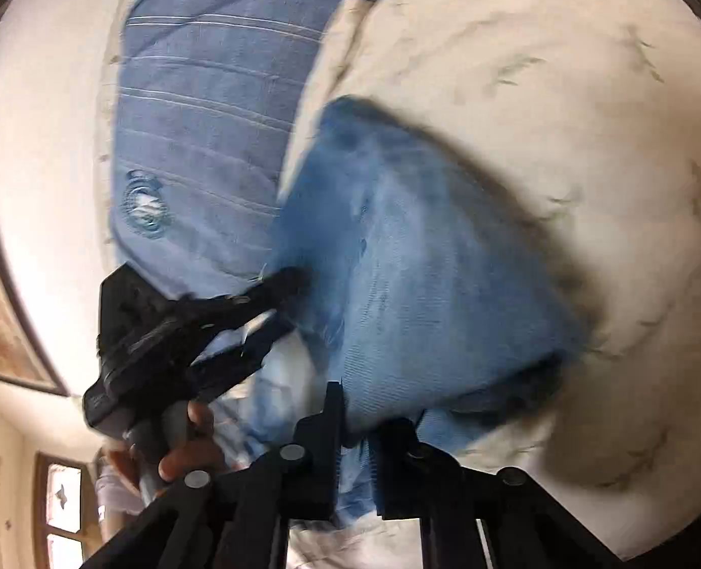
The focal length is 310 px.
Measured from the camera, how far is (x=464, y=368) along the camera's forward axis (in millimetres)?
85

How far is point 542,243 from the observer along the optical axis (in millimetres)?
86

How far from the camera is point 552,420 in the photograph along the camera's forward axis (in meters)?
0.078

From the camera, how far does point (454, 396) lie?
0.088 m

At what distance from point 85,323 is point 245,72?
120.4cm

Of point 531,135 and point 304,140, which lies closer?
point 531,135

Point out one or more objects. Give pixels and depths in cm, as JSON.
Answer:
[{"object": "jeans", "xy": [420, 278], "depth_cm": 9.7}]

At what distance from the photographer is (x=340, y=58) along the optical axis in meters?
0.251

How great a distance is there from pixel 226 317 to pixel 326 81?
0.259m

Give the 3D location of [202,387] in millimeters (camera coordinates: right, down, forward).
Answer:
(-116, 78, 213)

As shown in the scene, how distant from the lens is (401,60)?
0.516ft

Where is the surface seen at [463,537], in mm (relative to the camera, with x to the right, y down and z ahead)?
(23, 49, 43)

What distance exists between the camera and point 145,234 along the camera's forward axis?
57.3 cm

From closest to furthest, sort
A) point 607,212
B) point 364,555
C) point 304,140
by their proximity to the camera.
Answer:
point 607,212, point 364,555, point 304,140

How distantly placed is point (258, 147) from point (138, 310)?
35.7 cm

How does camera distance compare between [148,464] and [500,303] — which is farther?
[148,464]

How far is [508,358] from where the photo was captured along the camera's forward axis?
0.255ft

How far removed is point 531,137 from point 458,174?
3.2 cm
